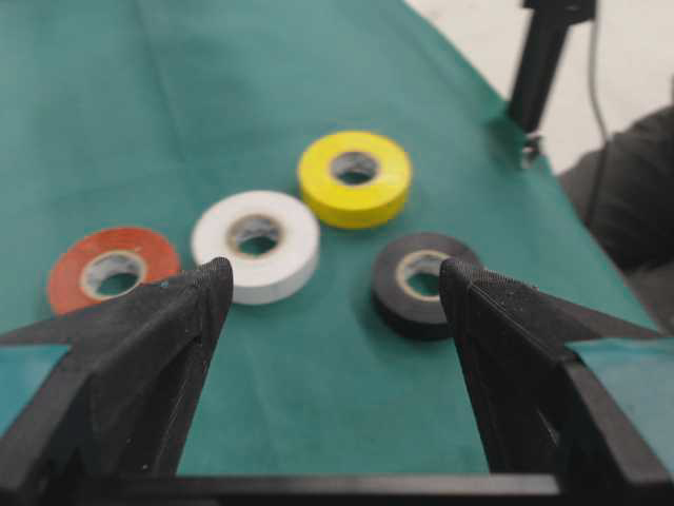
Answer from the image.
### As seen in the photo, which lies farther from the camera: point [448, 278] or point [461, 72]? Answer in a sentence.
The more distant is point [461, 72].

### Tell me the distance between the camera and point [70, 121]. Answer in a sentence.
Its depth is about 0.514 m.

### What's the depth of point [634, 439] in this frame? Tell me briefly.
Close to 0.089 m.

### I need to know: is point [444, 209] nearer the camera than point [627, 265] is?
yes

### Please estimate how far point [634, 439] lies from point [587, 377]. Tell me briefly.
Looks like 0.010 m.

